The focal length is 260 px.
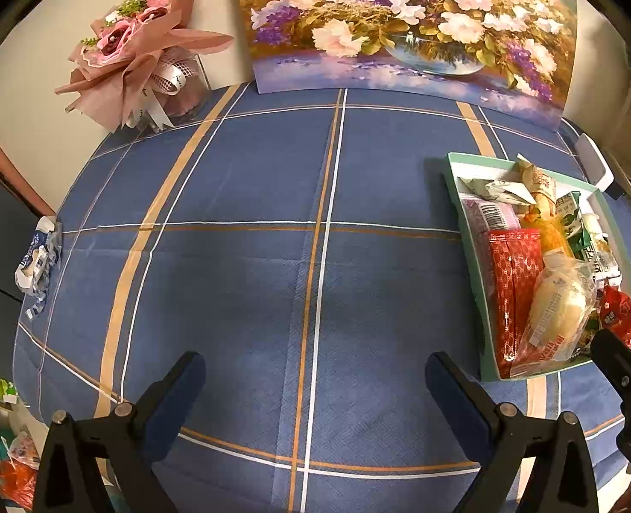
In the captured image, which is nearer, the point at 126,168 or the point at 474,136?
the point at 474,136

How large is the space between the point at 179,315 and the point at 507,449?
0.263 meters

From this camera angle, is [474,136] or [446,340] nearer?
[446,340]

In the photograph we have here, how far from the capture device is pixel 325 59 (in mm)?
351

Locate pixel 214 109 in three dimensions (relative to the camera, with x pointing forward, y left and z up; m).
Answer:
(0.419, 0.191, 0.286)

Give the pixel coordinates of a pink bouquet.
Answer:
(140,58)

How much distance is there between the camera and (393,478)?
14.1 cm

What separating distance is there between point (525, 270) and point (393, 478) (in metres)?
0.194

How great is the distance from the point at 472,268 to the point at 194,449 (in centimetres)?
29.0

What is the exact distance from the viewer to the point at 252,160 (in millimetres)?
316

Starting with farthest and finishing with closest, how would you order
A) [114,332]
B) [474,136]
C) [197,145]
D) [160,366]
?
[197,145] → [474,136] → [114,332] → [160,366]

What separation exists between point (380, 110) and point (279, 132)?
15.3 centimetres

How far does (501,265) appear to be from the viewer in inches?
6.61

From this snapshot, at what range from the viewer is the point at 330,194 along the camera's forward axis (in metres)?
0.271

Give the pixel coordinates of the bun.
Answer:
(558, 302)

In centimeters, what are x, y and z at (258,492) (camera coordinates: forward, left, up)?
(14.4, 4.7, -18.9)

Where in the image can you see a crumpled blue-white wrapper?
(37, 259)

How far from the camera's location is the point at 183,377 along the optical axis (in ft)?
0.261

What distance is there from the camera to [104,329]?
229 millimetres

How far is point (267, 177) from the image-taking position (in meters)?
0.297
